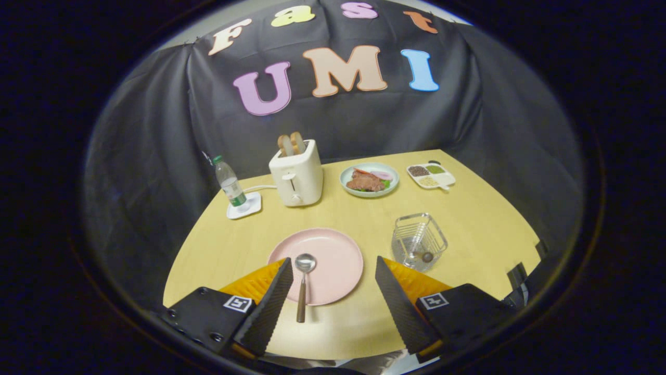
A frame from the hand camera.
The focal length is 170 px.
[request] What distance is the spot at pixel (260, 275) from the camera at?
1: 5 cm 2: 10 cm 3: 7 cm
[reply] 2
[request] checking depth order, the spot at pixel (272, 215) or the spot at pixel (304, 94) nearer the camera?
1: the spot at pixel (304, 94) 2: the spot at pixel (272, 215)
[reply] 2
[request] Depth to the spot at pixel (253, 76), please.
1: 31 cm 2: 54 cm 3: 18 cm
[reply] 2
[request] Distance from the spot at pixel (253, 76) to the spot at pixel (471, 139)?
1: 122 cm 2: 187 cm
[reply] 1
